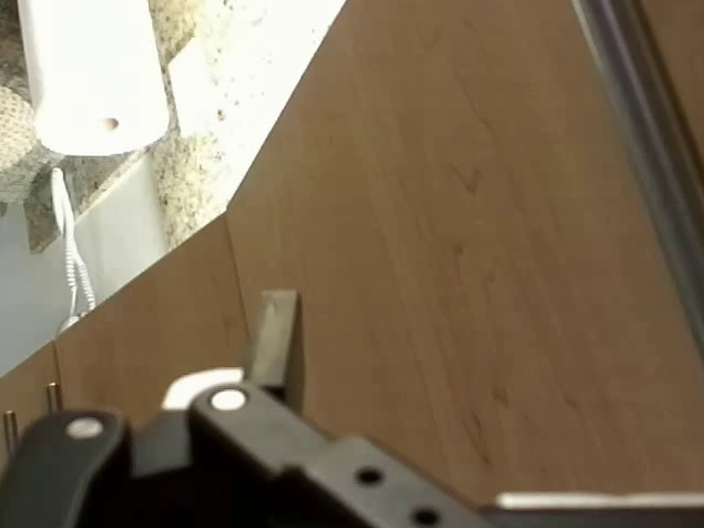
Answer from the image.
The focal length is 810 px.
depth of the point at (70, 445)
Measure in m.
Close to 0.104 m.
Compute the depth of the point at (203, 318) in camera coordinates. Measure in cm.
That's 53.1 cm.
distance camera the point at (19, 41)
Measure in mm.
Maybe 1114 mm.
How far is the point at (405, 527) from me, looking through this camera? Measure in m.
I'd say 0.085 m.
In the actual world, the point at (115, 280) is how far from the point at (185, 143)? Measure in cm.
I'd say 28.0 cm.
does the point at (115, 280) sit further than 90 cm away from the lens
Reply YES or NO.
YES
